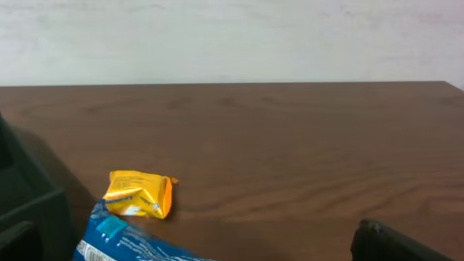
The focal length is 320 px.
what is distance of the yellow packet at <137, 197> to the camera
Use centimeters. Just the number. 30.8
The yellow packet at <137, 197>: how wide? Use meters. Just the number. 0.041
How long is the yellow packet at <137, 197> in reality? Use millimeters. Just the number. 62
